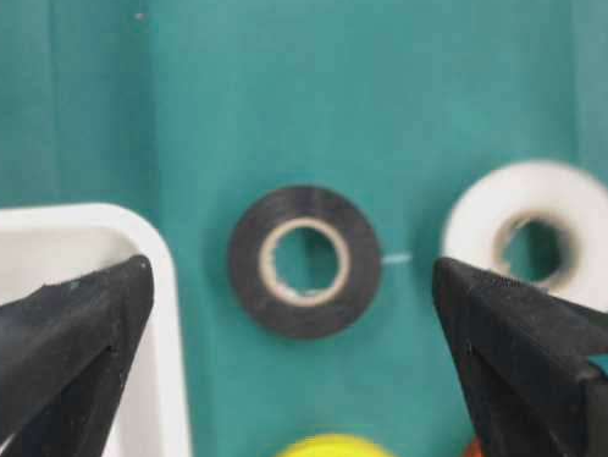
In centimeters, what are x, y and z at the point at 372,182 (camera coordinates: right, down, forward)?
(3.2, -2.1, 35.7)

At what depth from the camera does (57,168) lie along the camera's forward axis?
1.196 feet

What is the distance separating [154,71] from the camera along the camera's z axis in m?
0.361

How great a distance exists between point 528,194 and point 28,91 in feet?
0.770

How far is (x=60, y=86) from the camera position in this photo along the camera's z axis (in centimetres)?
36.6

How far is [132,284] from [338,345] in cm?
22.5

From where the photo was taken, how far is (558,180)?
0.337m

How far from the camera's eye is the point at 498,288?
0.126 meters

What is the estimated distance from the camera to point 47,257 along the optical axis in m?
0.361

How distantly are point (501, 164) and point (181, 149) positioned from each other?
147 millimetres

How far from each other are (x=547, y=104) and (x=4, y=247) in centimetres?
25.7

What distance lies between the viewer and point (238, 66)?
360 mm

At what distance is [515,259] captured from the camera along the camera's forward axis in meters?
0.352

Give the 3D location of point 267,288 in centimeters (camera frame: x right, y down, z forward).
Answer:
(-1.6, 2.6, 34.0)

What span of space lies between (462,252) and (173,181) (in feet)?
0.441

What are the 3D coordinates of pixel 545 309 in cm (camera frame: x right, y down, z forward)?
(3.5, 1.2, 11.2)

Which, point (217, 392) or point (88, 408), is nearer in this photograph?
point (88, 408)

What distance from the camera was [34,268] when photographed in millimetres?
364

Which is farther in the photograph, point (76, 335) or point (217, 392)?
point (217, 392)

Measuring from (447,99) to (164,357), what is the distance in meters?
0.172

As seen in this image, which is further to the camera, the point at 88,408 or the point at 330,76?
the point at 330,76
